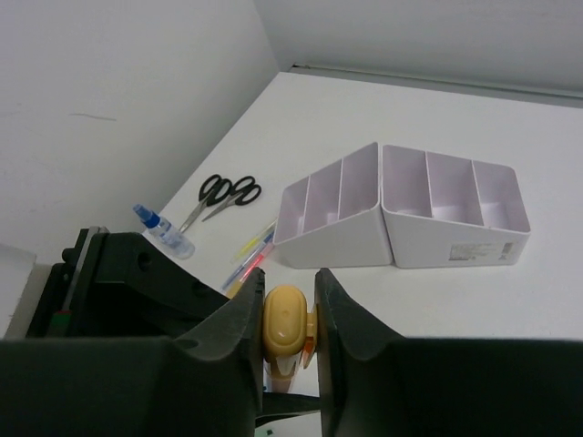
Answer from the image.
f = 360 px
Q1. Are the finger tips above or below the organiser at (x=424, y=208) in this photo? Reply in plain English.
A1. In the photo, the finger tips are below the organiser at (x=424, y=208).

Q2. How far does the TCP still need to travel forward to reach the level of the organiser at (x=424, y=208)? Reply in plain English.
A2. The organiser at (x=424, y=208) lies ahead of the gripper tips, along the gripper axis, by 0.192 m.

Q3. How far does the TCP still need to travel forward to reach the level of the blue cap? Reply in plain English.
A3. The blue cap lies ahead of the gripper tips, along the gripper axis, by 0.261 m.

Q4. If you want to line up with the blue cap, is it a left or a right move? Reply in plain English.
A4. The side of the gripper that the blue cap is on is the left.

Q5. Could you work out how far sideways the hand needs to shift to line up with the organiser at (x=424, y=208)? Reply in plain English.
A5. Laterally, the organiser at (x=424, y=208) lies away from the gripper tips by 0.146 m to the right.

